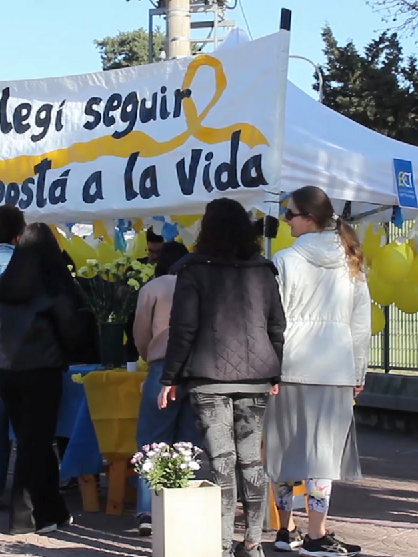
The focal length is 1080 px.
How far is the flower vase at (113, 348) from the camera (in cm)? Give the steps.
Endpoints: (111, 322), (113, 368)
Physical size ≈ 29.4 cm
Apparent size = √((113 - 111)² + (368 - 322)²) = 46 px
Depth = focal length · physical size / apparent size = 1080 · 29.4 / 46 = 690.3 cm
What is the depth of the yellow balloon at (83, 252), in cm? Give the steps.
Endpoints: (70, 239), (85, 264)
Physical size ≈ 23.6 cm
Apparent size = √((85 - 70)² + (264 - 239)²) = 29 px
Depth = focal length · physical size / apparent size = 1080 · 23.6 / 29 = 878.9 cm
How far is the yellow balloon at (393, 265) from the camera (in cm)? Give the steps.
Endpoints: (378, 250), (406, 276)
Physical size ≈ 29.1 cm
Apparent size = √((406 - 378)² + (276 - 250)²) = 38 px
Depth = focal length · physical size / apparent size = 1080 · 29.1 / 38 = 827.1 cm
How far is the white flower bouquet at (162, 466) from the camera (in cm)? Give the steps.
Endpoints: (130, 462), (200, 461)
Physical size ≈ 33.9 cm
Apparent size = √((200 - 130)² + (462 - 461)²) = 70 px
Depth = focal length · physical size / apparent size = 1080 · 33.9 / 70 = 523.0 cm
